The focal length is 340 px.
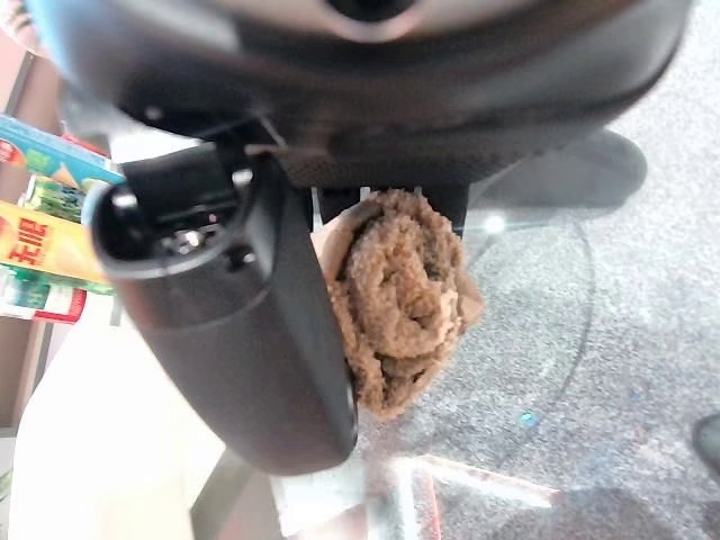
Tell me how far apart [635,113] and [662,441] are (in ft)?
1.445

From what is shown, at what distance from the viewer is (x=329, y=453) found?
0.093m

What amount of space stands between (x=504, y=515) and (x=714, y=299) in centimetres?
38.1

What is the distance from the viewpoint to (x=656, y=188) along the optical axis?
45.0 cm

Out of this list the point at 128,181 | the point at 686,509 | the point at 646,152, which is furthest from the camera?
the point at 646,152

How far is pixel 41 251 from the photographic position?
408 millimetres

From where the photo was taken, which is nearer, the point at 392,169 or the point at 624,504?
the point at 392,169

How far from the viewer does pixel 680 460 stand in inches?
15.19

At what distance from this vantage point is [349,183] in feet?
0.271

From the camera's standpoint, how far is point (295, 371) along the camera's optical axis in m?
0.077

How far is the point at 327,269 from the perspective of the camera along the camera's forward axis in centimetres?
9.1

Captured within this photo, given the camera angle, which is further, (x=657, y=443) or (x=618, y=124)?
(x=618, y=124)

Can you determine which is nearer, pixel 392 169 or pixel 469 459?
pixel 392 169

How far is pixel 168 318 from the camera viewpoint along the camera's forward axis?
0.205 ft

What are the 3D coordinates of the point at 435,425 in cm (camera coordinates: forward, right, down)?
(55.4, 13.1, 24.0)

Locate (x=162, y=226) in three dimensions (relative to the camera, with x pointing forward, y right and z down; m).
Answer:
(0.064, -0.036, -0.010)

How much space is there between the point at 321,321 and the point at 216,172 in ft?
0.130

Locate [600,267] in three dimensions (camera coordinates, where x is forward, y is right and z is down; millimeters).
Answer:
(472, 339, -15)

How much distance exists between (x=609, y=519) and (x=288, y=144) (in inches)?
22.44

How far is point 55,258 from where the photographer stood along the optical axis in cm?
41.8

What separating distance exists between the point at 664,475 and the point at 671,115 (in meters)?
0.461

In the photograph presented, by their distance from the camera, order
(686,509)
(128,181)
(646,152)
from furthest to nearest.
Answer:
1. (646,152)
2. (686,509)
3. (128,181)
